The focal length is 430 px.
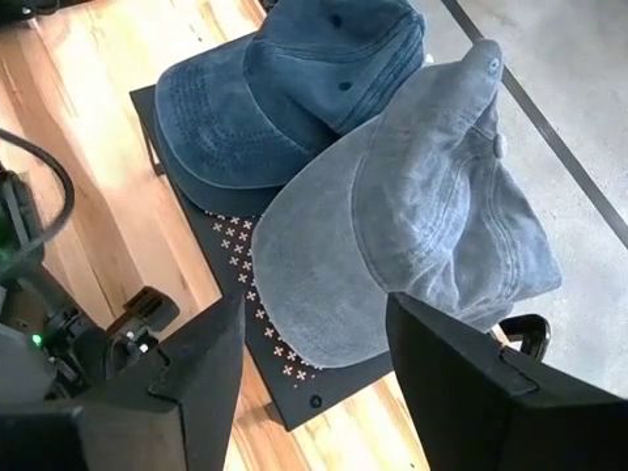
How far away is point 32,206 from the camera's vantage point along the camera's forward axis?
291 millimetres

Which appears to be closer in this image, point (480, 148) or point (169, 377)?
point (169, 377)

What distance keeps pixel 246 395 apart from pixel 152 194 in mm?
264

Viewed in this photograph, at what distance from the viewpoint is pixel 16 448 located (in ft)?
0.11

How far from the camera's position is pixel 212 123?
324mm

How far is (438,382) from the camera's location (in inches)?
3.16

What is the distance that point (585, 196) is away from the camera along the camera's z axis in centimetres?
174.8

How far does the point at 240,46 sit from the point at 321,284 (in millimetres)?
212

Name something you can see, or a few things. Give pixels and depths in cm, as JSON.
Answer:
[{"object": "grey cap", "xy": [418, 236], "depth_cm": 26.0}]

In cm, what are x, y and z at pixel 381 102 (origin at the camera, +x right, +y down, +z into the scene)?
(4.5, -8.9, 28.9)

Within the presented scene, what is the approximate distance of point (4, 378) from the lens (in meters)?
0.24

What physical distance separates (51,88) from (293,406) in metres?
0.50

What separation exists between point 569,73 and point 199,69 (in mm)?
2129

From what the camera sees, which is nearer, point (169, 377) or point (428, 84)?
point (169, 377)

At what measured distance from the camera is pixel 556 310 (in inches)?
60.59

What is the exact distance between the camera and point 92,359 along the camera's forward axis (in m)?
0.31

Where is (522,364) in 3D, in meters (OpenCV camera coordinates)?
(0.033, 0.021, 0.070)

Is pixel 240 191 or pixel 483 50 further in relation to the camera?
pixel 240 191
